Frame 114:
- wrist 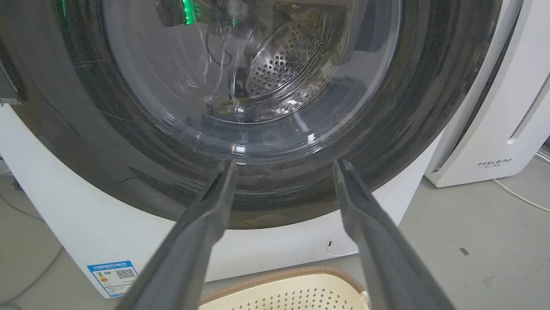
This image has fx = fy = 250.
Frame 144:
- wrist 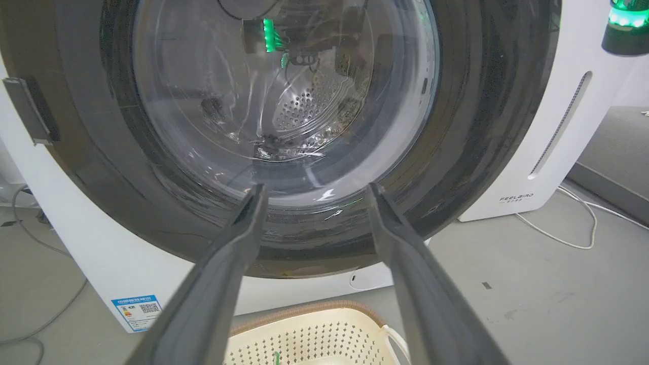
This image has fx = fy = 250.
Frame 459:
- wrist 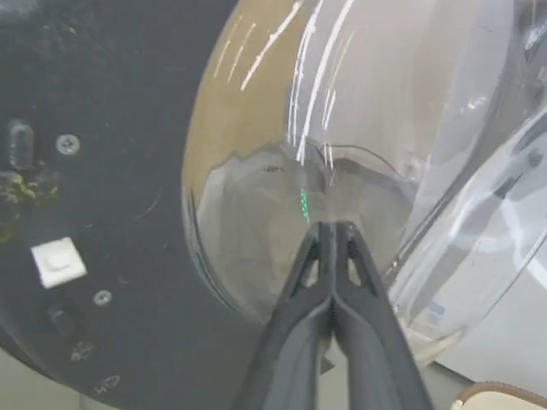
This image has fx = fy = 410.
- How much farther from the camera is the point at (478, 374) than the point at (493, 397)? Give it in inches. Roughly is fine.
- roughly 5 inches
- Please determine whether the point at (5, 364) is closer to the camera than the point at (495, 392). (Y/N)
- N
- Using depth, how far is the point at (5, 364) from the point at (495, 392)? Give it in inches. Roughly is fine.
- roughly 29 inches
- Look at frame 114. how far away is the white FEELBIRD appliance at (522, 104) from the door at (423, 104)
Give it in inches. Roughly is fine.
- roughly 22 inches
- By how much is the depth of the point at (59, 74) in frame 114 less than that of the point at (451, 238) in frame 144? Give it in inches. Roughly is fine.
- 21 inches
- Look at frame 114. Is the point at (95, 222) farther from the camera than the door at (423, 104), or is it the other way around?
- the point at (95, 222)
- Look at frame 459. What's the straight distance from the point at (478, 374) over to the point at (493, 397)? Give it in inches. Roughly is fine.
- roughly 5 inches
